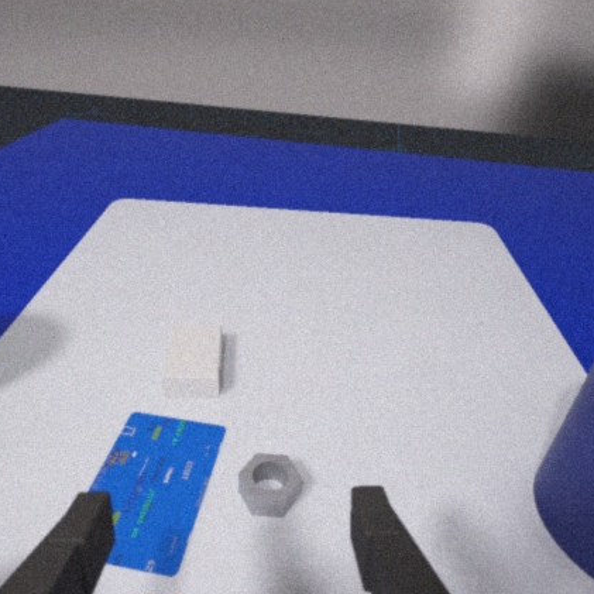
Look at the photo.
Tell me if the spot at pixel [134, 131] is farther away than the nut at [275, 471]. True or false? true
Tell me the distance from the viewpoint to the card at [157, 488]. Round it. about 24 centimetres
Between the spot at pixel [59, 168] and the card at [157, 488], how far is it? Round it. about 47 centimetres
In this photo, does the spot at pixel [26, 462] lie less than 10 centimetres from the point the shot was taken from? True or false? false
